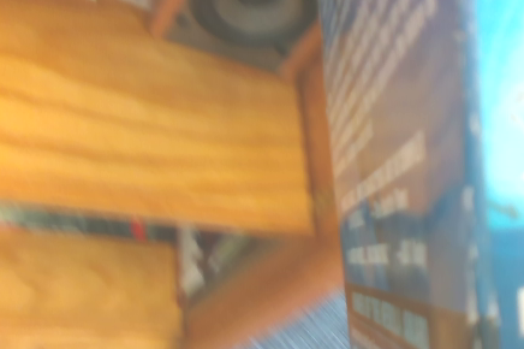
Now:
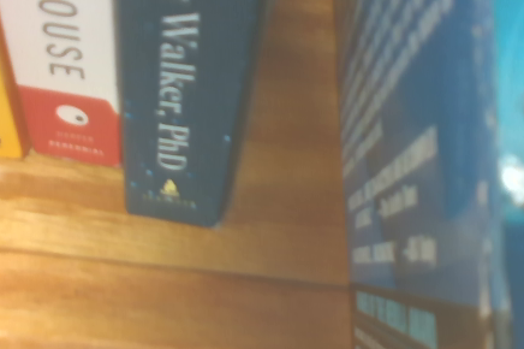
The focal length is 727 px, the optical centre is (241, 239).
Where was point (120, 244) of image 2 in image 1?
out of view
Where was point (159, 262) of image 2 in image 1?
out of view
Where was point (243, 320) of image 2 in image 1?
out of view
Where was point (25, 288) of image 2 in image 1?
out of view
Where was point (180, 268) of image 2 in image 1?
out of view
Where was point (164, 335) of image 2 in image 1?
out of view
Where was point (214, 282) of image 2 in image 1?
out of view
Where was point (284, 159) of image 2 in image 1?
out of view
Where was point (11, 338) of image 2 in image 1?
out of view
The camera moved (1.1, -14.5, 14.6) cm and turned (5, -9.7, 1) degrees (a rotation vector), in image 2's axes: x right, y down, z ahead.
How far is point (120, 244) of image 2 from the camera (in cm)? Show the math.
In image 1: out of view, so can't triangulate
Estimated depth: about 15.8 cm
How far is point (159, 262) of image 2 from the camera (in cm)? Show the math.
In image 1: out of view, so can't triangulate
Estimated depth: about 15.8 cm
